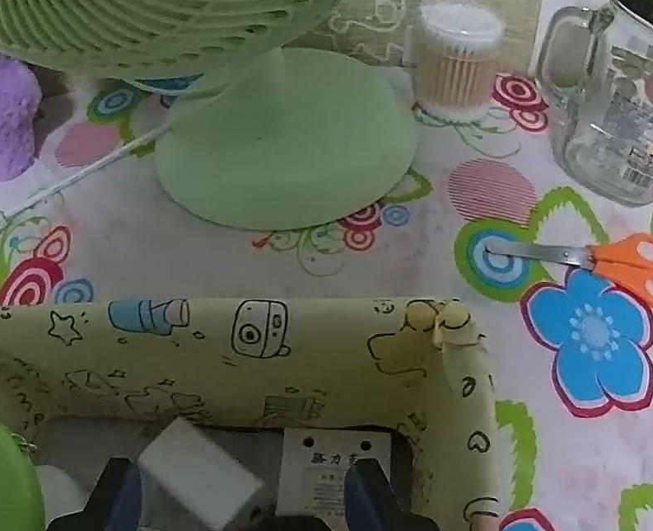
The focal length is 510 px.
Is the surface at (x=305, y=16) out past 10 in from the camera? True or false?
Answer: false
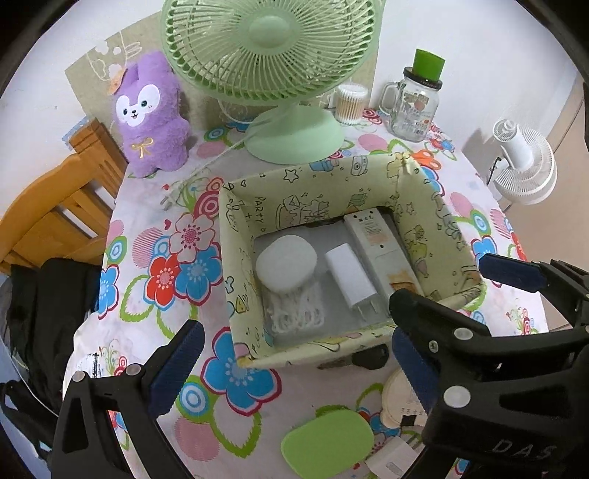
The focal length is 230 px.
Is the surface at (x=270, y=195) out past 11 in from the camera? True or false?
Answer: false
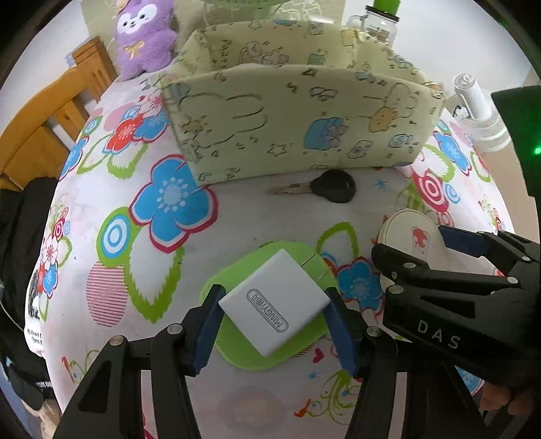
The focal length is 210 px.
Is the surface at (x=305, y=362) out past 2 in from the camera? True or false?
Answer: true
